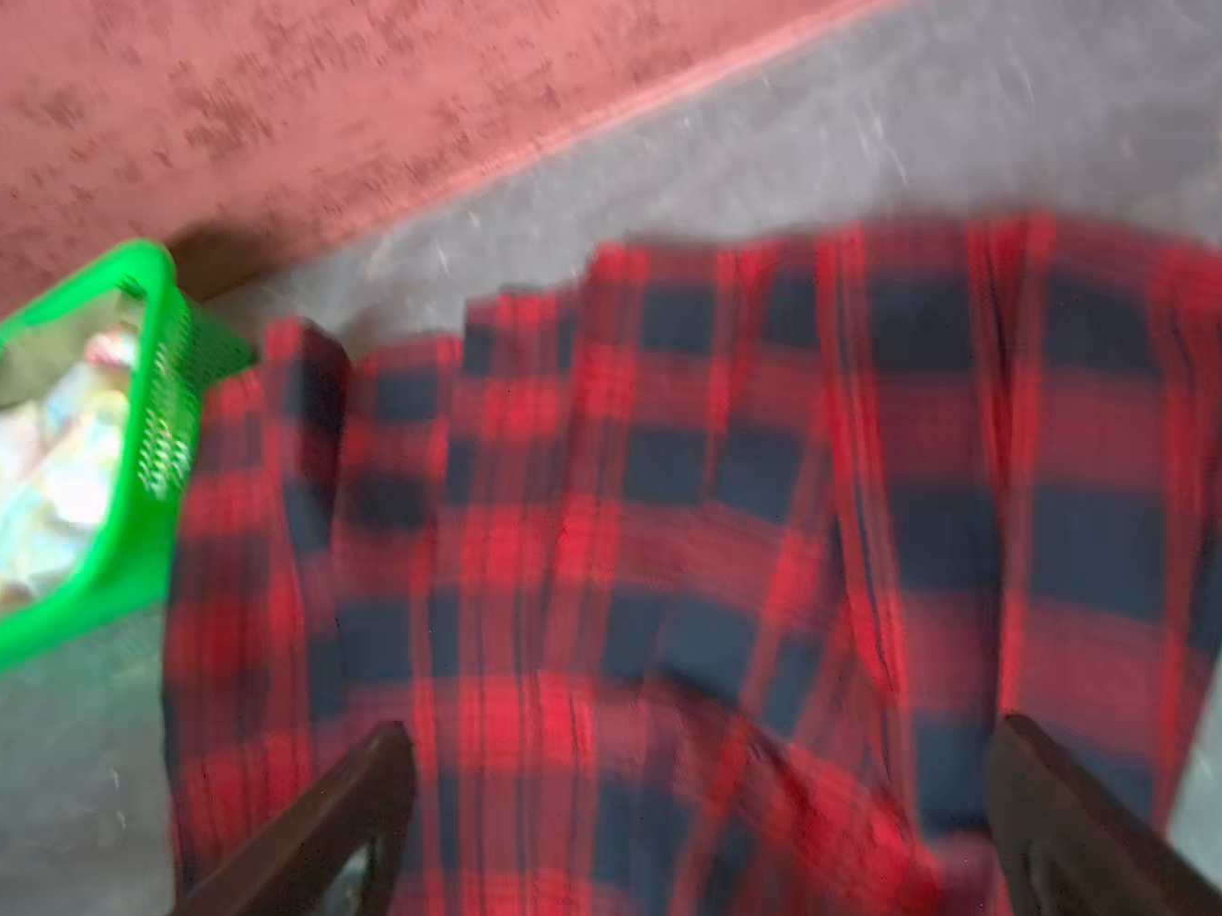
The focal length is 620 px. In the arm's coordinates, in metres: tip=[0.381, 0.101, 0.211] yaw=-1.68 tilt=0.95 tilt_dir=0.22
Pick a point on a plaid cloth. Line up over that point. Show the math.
Plaid cloth: pixel (727, 488)
Spot straight below the gripper: (874, 716)
Gap right in the image ≈ -0.060 m
Gap up in the image ≈ 0.095 m
Image right, in the arm's axes = (cos(yaw), sin(yaw)) = (cos(-1.68), sin(-1.68)) = (-0.109, -0.994)
Image up, in the arm's axes = (-sin(yaw), cos(yaw)) = (0.994, -0.109)
Move = gap right * image right + gap up * image up = -0.060 * (-0.109, -0.994) + 0.095 * (0.994, -0.109) = (0.101, 0.049) m
Goal = tip + move = (0.381, 0.101) + (0.101, 0.049) = (0.482, 0.150) m
Length of the move = sqrt(0.101^2 + 0.049^2) = 0.112 m
Already lined up (within 0.02 m)? 0.112 >= 0.02, so no
